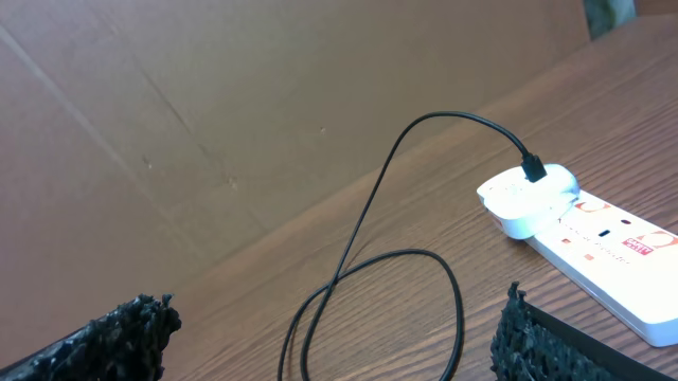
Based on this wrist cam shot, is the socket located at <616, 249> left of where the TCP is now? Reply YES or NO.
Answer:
NO
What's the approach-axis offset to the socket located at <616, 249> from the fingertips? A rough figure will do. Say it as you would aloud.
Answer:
one hundred twenty-seven millimetres
